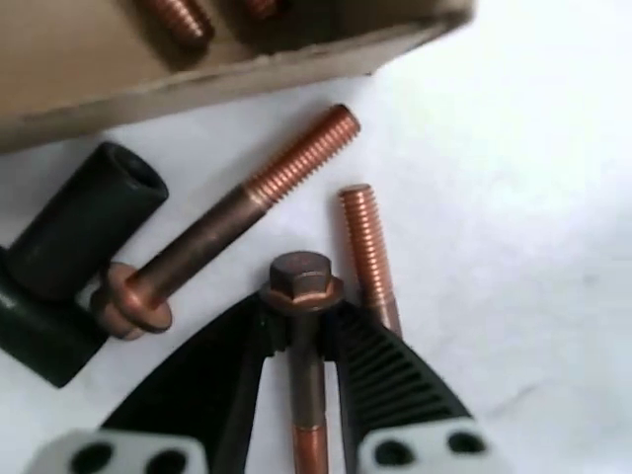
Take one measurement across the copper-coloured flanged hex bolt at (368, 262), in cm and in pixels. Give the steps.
Real size ~ 1.0 cm
Edges: (355, 265), (387, 258)
Size in pixels = sqrt((387 - 355)**2 + (265 - 258)**2) = 33 px
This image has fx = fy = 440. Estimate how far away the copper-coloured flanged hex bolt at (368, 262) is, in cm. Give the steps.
Distance = focal length * real size / size in pixels = 440 * 1.0 / 33 = 13.3 cm
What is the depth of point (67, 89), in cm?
12.3
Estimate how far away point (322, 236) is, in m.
0.135
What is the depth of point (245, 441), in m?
0.100
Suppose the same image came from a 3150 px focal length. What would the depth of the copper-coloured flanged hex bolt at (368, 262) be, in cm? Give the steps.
Distance = focal length * real size / size in pixels = 3150 * 1.0 / 33 = 95.5 cm
